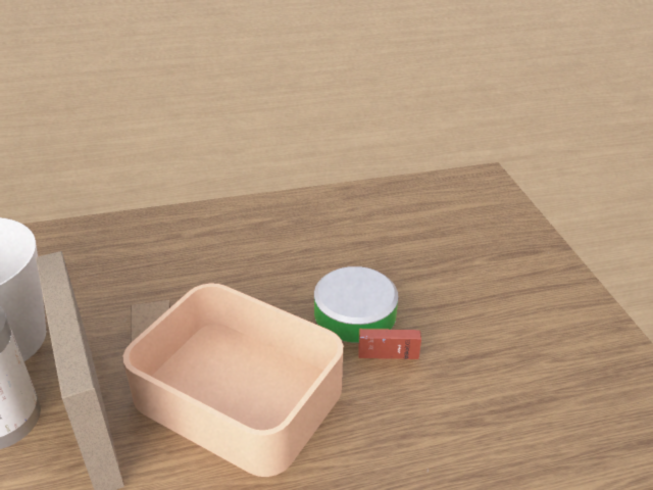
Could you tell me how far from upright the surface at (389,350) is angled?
0°
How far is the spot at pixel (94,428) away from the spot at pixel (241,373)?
7 in
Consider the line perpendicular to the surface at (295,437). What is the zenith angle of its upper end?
90°
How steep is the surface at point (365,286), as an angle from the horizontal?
0°
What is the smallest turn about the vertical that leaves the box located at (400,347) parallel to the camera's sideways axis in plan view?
1°
